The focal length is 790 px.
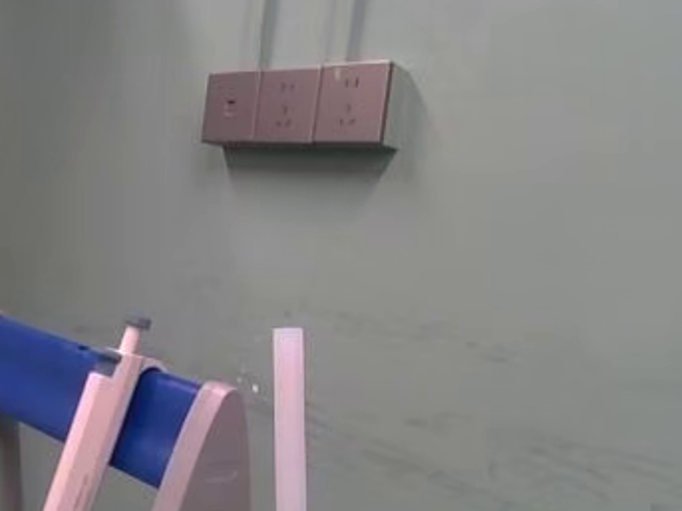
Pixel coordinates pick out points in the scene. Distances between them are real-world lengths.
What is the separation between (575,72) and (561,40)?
1.37 inches

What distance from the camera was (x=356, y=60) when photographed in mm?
887

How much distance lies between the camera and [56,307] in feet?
3.791

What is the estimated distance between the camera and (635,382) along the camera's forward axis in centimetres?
69.7

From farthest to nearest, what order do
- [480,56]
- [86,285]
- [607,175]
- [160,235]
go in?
[86,285] > [160,235] > [480,56] > [607,175]

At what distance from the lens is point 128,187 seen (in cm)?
108.7

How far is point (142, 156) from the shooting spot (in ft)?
3.530

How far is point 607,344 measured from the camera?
713 mm

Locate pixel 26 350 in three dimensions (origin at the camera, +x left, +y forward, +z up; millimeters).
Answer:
(244, 584, -74)

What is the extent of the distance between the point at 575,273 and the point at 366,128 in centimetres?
25.3

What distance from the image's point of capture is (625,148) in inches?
28.43

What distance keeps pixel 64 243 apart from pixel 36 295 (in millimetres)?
104

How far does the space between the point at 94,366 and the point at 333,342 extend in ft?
1.347

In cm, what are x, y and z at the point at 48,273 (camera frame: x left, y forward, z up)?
(45.5, 117.6, -2.7)

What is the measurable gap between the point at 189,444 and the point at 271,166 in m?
0.533

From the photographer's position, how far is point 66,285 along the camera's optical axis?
1147mm

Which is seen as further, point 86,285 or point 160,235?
point 86,285

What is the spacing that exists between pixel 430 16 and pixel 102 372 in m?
0.540

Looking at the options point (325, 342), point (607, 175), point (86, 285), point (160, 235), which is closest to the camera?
point (607, 175)

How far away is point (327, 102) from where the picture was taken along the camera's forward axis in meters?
0.857

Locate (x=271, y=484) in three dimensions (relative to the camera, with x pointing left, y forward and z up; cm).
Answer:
(8.1, 89.6, -26.6)

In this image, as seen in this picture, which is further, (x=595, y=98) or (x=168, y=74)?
(x=168, y=74)
